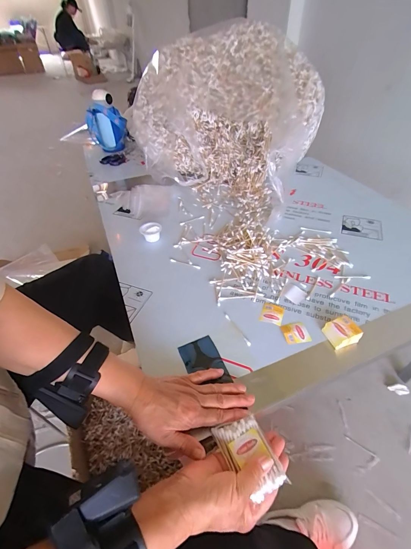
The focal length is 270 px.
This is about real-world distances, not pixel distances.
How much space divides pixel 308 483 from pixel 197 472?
559 millimetres

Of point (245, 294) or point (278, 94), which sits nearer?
point (245, 294)

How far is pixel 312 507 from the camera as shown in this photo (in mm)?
604

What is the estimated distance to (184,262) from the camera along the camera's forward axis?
62.0 cm

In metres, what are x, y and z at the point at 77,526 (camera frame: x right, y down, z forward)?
(-0.108, 0.212, 0.230)

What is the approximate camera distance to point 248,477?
30.7 cm

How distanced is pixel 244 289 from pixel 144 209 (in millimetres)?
404

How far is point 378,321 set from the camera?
486 mm

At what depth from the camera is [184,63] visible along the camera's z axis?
811mm

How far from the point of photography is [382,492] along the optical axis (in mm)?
673

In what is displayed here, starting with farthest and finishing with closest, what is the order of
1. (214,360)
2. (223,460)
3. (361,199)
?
(361,199) > (214,360) > (223,460)

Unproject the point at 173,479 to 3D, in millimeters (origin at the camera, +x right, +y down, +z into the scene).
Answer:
(-35, 224, 301)

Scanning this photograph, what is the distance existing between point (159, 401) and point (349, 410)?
0.71 meters

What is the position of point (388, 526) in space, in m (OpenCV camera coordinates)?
(0.422, 0.579, 0.632)

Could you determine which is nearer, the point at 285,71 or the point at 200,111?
the point at 285,71

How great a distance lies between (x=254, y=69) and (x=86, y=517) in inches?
37.69

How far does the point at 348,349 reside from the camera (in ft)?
1.50

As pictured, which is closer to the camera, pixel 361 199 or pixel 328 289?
pixel 328 289

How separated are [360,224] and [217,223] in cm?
36.8

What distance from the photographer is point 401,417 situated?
2.602ft

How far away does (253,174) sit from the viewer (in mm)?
829

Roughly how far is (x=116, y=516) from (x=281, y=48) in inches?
40.24

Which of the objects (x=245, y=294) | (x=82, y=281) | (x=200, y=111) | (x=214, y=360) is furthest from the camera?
(x=200, y=111)
